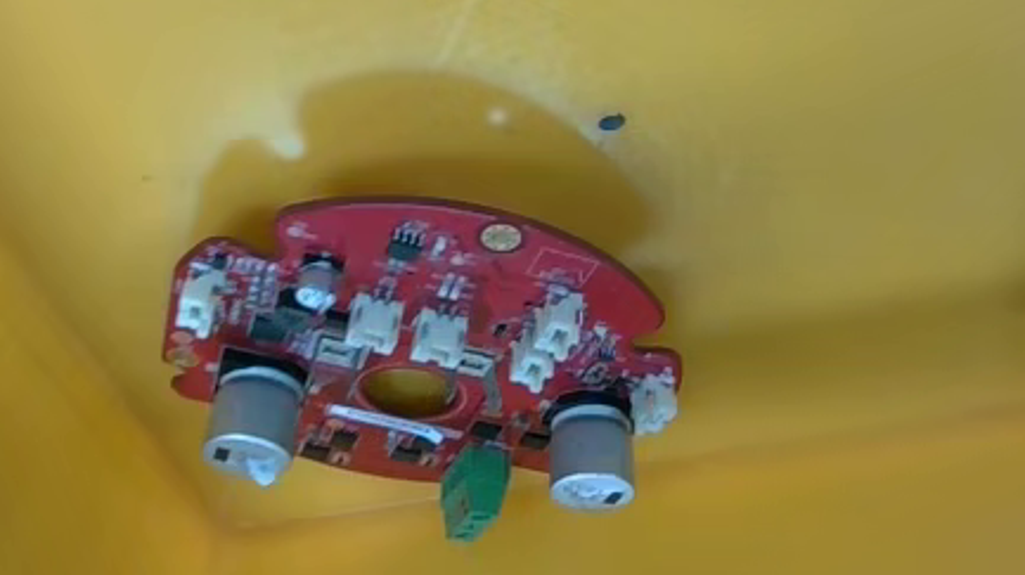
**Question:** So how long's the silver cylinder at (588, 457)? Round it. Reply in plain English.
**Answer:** That's around 2 centimeters.

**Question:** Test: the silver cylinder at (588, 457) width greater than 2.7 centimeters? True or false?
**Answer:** False

